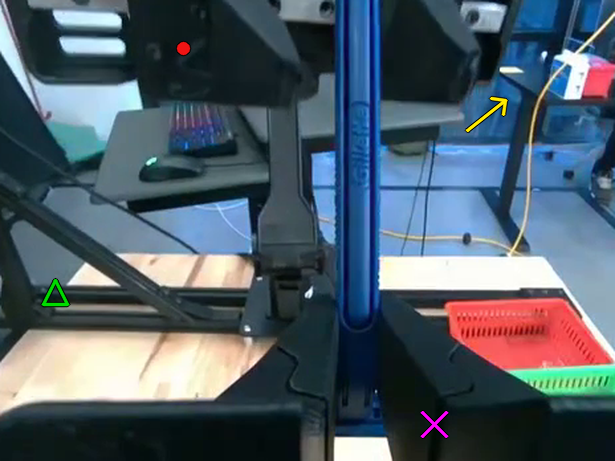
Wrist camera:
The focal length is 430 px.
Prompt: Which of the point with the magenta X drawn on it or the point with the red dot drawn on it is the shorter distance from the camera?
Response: point with the magenta X drawn on it

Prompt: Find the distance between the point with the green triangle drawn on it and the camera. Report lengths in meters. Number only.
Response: 0.620

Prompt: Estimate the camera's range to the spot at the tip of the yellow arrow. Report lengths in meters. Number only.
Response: 3.322

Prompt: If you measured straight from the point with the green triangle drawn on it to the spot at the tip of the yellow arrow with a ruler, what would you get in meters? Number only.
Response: 3.497

